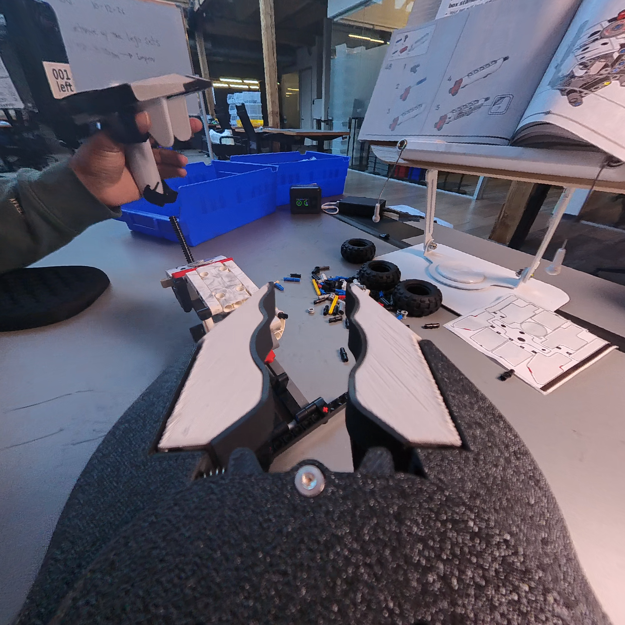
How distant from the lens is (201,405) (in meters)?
0.07

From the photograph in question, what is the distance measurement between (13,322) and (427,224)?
0.53m

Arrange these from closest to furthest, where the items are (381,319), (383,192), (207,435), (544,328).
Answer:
(207,435), (381,319), (544,328), (383,192)

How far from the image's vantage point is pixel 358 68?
15.444ft

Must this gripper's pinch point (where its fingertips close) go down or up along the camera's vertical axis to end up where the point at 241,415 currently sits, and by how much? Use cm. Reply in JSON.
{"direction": "down", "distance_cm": 4.1}

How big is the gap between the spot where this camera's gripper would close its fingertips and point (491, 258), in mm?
424

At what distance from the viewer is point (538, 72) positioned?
0.23 metres

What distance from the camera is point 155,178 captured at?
0.31 metres

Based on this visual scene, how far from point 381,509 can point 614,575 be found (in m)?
0.19

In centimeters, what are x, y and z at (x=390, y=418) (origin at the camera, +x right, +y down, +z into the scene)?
(2.0, 2.7, 6.8)

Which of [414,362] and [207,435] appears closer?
[207,435]

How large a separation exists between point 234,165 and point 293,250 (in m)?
0.36

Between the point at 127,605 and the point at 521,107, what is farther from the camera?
the point at 521,107

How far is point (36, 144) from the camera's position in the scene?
399.0 centimetres

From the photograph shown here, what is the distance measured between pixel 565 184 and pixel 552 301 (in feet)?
0.53

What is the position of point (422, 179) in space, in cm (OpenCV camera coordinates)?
(187.5, -227.0, 448.8)

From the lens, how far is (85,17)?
1.60m

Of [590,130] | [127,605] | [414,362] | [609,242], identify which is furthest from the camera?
[609,242]

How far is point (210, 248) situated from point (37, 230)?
0.22 m

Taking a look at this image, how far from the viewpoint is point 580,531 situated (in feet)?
0.49

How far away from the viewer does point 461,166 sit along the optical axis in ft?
0.95

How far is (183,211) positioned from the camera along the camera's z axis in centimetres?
42.7

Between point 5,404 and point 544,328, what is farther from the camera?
point 544,328

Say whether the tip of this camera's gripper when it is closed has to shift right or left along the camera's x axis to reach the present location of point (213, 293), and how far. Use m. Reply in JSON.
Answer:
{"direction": "left", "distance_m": 0.075}

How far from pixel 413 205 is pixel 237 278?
3672mm

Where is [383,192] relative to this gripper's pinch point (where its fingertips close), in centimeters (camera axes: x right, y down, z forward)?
(106.6, -179.6, 379.5)

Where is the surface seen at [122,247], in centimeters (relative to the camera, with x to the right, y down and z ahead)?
(-34.5, -11.9, 47.6)
